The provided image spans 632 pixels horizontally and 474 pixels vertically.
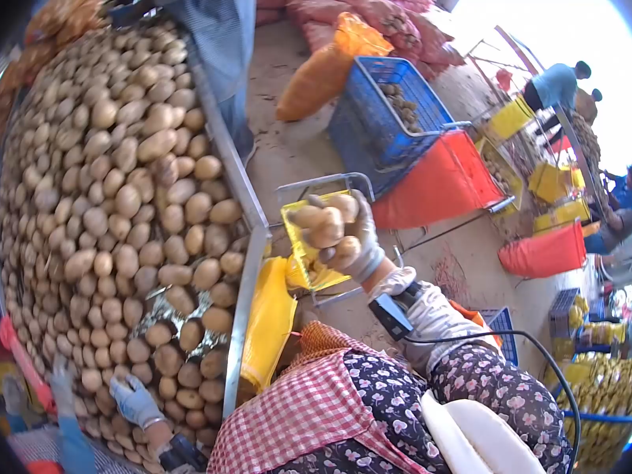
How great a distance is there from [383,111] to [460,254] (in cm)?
107.7

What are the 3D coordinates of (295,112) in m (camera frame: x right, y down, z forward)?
(-0.132, -0.783, 1.377)

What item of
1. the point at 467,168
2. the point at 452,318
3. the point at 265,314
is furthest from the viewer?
the point at 467,168

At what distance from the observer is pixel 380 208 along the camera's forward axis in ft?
4.45

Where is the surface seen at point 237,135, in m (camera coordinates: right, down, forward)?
(-0.369, -0.477, 1.027)

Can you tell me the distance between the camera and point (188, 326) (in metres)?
0.38

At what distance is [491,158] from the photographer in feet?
4.75

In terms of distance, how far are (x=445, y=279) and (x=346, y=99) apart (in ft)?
3.97

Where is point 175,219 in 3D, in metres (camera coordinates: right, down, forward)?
(-0.267, -0.035, 0.407)

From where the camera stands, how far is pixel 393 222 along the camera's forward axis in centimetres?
129.8

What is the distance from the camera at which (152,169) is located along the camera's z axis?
1.300 ft

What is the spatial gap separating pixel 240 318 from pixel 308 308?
865 millimetres

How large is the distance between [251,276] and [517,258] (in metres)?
1.92

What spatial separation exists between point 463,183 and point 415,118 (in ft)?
1.93

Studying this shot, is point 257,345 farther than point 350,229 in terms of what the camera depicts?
Yes

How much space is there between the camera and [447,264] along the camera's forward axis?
1.39 metres

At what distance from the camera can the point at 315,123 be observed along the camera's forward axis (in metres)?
1.44

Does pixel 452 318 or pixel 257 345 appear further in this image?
pixel 257 345

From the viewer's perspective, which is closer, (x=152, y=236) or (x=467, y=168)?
(x=152, y=236)

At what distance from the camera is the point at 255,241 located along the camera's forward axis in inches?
16.46

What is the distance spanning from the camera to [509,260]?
1.41 m

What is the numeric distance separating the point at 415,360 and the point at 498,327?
135.0 cm

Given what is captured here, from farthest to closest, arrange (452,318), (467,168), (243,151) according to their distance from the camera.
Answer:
(243,151), (467,168), (452,318)
